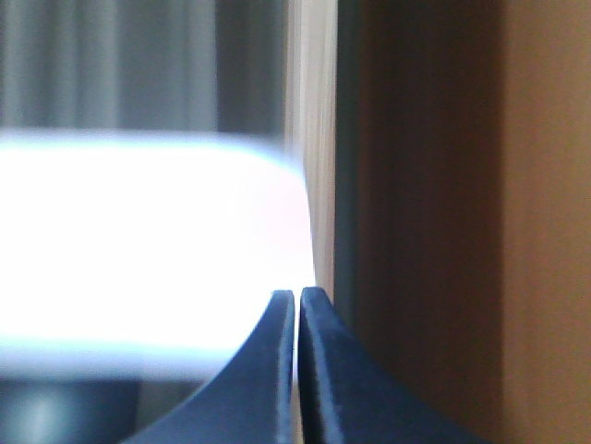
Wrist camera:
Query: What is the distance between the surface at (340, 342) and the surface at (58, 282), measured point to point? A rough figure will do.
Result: 12 inches
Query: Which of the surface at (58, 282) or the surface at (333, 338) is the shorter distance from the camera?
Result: the surface at (333, 338)
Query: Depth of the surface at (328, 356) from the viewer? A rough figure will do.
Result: 3 inches
